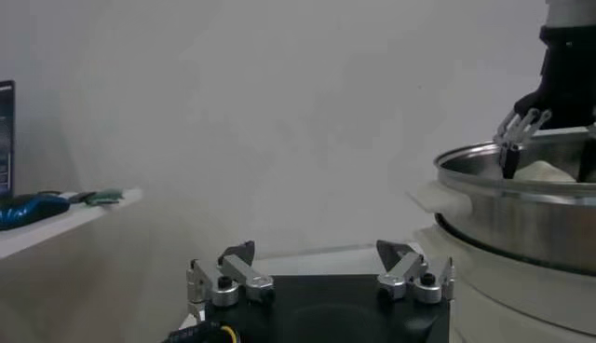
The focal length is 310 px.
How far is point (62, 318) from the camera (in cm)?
76.2
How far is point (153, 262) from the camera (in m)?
0.721
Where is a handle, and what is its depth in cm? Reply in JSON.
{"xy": [438, 199], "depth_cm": 31.4}
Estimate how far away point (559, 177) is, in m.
0.373
